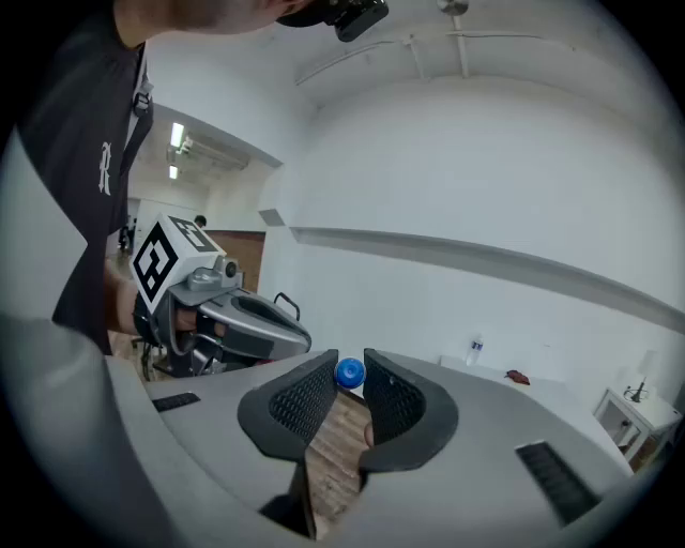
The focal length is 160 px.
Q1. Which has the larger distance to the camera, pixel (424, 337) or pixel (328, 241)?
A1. pixel (328, 241)

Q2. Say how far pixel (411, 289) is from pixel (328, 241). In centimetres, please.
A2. about 80.6 cm

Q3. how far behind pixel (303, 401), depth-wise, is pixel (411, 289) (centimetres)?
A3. about 93.4 cm

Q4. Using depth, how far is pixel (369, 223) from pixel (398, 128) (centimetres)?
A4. about 78.3 cm

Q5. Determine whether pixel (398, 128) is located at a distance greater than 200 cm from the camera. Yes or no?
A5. no

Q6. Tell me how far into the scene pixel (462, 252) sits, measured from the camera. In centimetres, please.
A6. about 83.5 cm

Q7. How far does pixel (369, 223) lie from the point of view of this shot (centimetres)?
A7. about 103.9 cm

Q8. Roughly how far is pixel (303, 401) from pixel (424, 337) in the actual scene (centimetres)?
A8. about 107.9 cm

